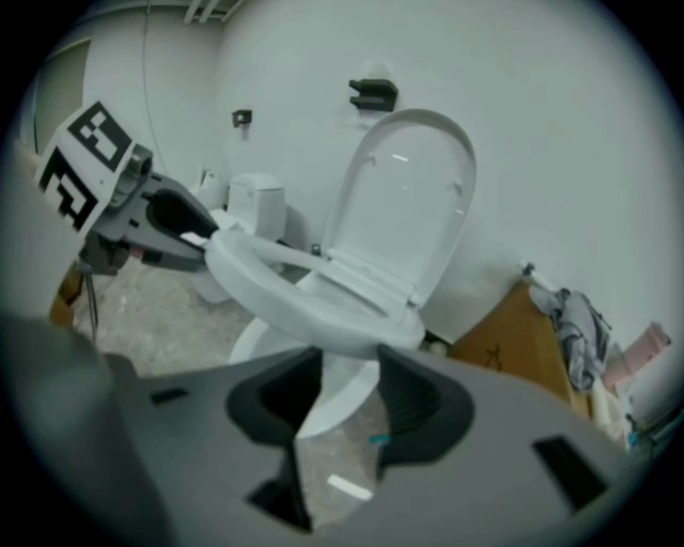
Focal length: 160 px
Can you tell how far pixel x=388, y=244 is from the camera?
Depth: 0.496 m.
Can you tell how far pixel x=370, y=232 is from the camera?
Depth: 0.514 m.
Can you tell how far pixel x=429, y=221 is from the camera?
Depth: 0.410 m.
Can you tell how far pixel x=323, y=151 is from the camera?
Depth: 0.711 m.
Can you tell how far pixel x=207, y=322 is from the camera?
Depth: 0.762 m.
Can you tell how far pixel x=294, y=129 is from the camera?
Depth: 0.732 m.
